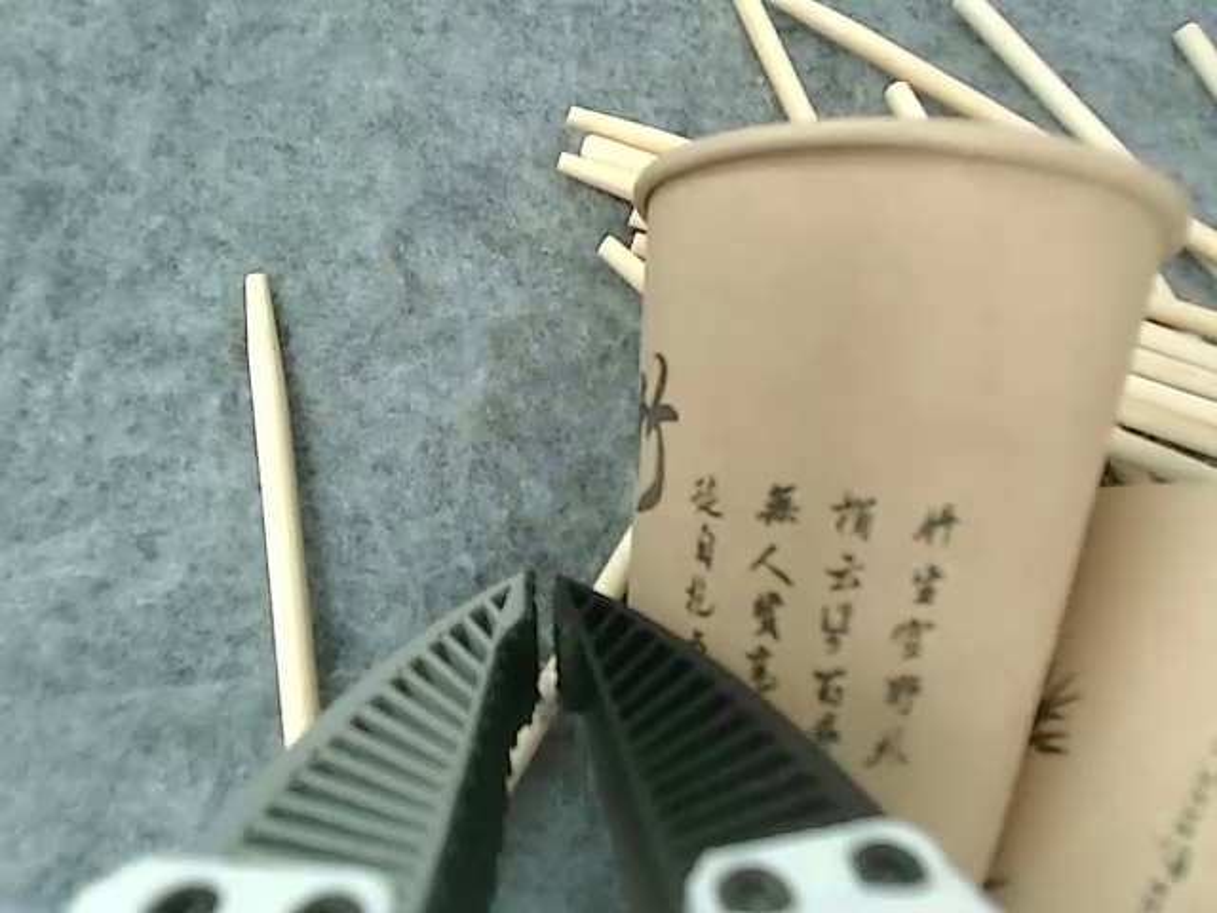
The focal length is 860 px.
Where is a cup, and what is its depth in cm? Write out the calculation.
Pixel: (894, 476)
Opposite edges: (641, 392), (1084, 529)
Size in the image = √((1084 − 641)² + (529 − 392)²) = 464 px
Real size ≈ 6.1 cm
Distance from the camera = focal length × real size ÷ size in the image = 860 × 6.1 ÷ 464 = 11.3 cm
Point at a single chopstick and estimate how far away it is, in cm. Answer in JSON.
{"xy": [278, 495], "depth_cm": 16.1}
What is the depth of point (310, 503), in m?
0.164
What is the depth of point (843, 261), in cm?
10.4
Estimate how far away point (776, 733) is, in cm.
9.2
